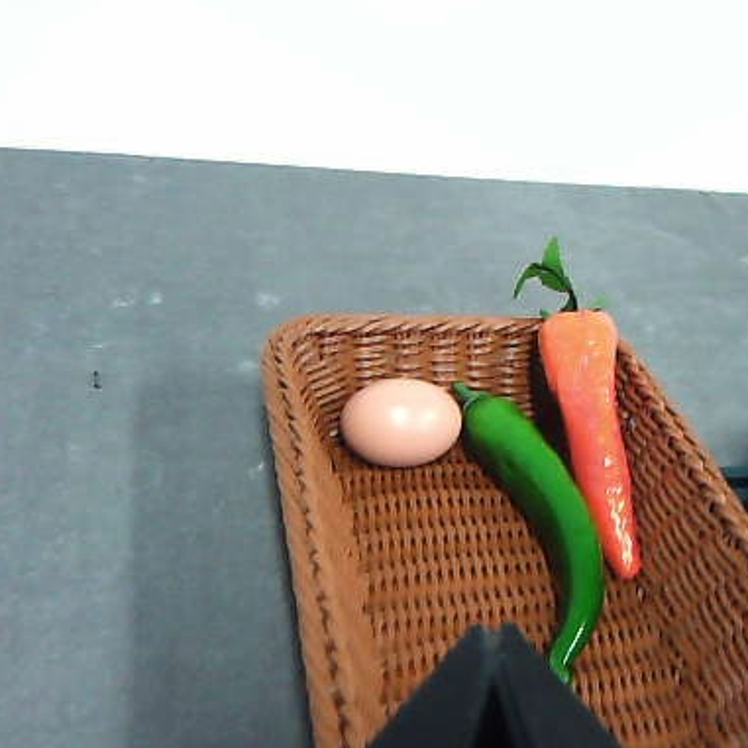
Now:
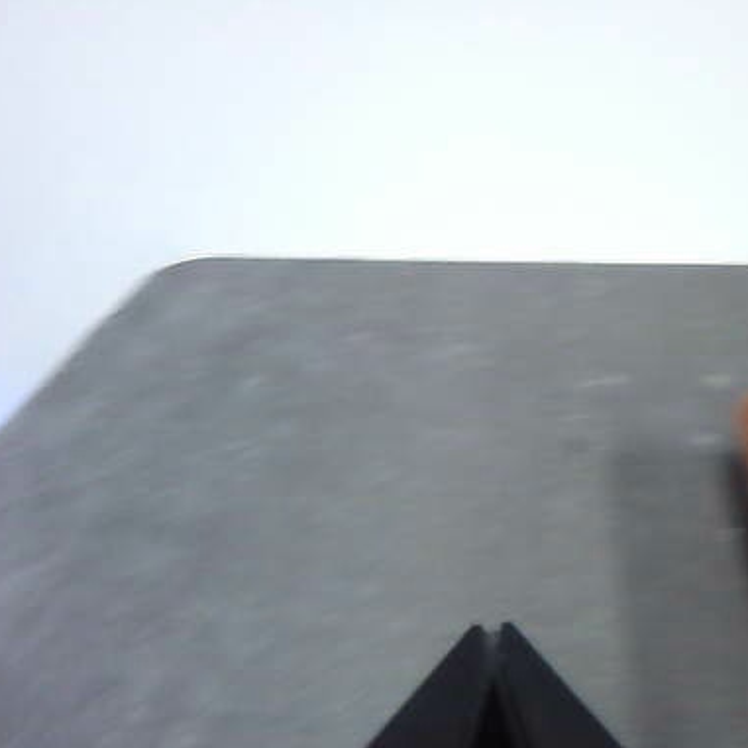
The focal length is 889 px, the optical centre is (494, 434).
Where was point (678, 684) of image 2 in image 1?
[185, 640]
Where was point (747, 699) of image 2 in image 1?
[254, 645]
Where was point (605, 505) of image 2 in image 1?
[127, 448]
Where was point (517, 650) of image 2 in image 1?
on the gripper
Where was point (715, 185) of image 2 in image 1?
[269, 80]
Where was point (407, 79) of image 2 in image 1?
out of view
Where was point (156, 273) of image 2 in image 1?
out of view
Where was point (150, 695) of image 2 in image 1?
out of view
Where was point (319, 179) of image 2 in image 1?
out of view
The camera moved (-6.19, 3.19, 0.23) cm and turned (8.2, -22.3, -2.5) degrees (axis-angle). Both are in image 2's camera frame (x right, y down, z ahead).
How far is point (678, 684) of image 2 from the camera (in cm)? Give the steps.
In image 1: (185, 640)
Lens distortion: small
With the camera's turn undone = (185, 640) rotated by (-8.2, 22.3, 2.5) degrees = (527, 758)
Disparity in x = 527 − 678 = -151 px
Pixels from centre = 527 − 494 = 33 px
Depth = (focal length × move right − pixels from centre × move ahead) ÷ disparity = (889 × (-6.19) − 33 × 0.23) ÷ (-151) = (-5502.91 − 7.59) ÷ (-151) = -5510.5 ÷ (-151) = 36.5 cm
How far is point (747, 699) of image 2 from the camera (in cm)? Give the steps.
In image 1: (254, 645)
Lens distortion: small
With the camera's turn undone = (254, 645) rotated by (-8.2, 22.3, 2.5) degrees = (592, 774)
Disparity in x = 592 − 747 = -155 px
Pixels from centre = 592 − 494 = 98 px
Depth = (focal length × move right − pixels from centre × move ahead) ÷ disparity = (889 × (-6.19) − 98 × 0.23) ÷ (-155) = (-5502.91 − 22.54) ÷ (-155) = -5525.45 ÷ (-155) = 35.6 cm
